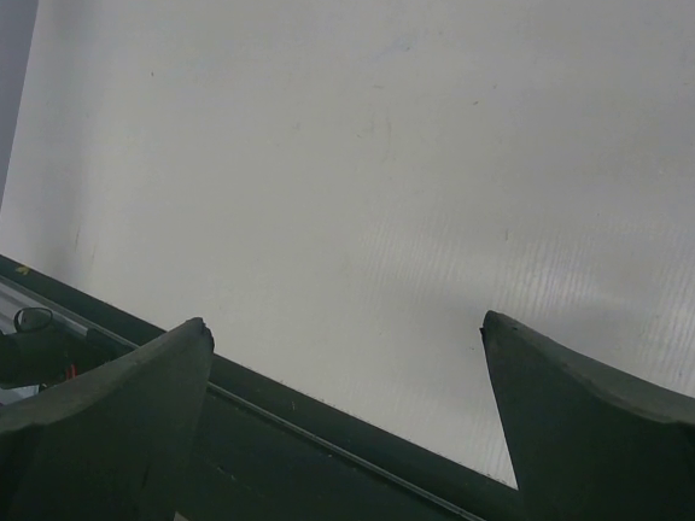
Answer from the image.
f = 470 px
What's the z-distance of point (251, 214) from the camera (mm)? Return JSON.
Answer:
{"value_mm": 446}
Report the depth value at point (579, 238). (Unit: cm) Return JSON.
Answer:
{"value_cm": 30}
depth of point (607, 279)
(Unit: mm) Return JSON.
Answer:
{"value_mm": 294}
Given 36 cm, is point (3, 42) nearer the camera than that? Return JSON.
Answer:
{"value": false}
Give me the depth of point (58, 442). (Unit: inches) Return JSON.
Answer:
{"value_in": 3}
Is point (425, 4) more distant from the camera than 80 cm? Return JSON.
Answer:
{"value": false}
